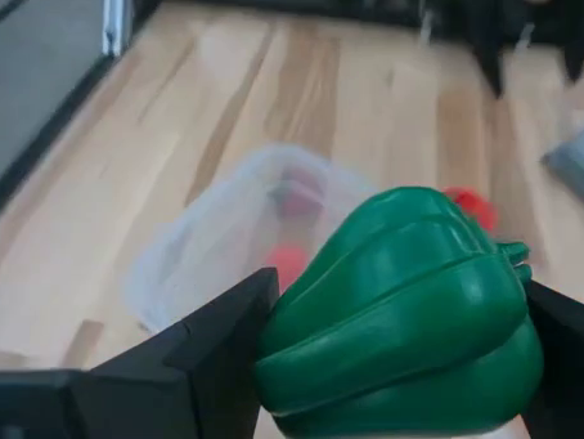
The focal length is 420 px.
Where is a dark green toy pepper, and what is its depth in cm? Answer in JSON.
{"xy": [399, 349], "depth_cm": 6.9}
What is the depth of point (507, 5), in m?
0.453
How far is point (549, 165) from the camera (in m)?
0.358
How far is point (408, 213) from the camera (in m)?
0.081
